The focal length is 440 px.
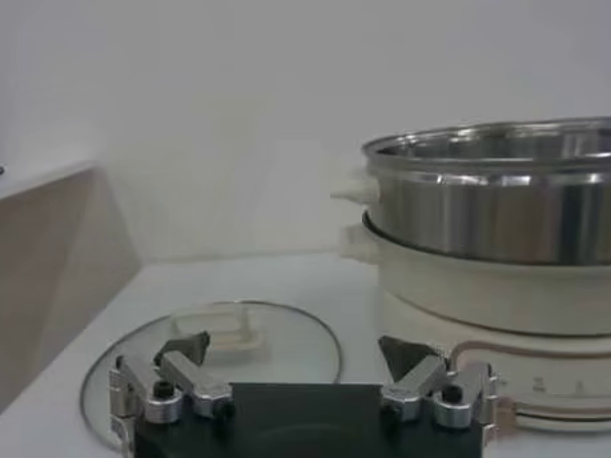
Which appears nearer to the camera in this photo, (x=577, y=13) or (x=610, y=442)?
(x=610, y=442)

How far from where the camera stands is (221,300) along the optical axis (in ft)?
2.096

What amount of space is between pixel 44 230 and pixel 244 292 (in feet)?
1.500

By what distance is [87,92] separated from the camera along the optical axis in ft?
2.488

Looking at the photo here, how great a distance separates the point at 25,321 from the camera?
86.9cm

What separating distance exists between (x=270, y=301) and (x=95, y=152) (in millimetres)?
447

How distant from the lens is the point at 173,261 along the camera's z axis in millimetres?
821

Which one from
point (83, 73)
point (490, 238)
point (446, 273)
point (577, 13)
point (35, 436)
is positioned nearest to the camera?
point (490, 238)

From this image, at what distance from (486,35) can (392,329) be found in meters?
0.515

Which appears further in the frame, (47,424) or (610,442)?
(47,424)

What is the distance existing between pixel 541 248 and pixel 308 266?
0.455 metres

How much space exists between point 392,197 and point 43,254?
75.2 cm

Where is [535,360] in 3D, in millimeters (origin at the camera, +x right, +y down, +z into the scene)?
(174, 99, 340)

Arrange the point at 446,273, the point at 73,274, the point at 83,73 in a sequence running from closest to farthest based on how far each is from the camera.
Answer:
the point at 446,273 < the point at 83,73 < the point at 73,274

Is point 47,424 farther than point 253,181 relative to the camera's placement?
No

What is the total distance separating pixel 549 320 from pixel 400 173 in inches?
6.11

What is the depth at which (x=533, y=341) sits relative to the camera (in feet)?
1.114

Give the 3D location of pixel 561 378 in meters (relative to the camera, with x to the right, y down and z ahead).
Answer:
(0.192, 0.113, 0.339)

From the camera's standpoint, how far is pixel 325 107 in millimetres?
746

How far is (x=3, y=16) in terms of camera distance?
2.392 feet

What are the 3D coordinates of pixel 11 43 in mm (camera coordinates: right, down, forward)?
(-517, -326, 741)

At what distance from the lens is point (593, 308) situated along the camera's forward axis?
0.320 metres

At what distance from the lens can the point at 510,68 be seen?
71.4 centimetres
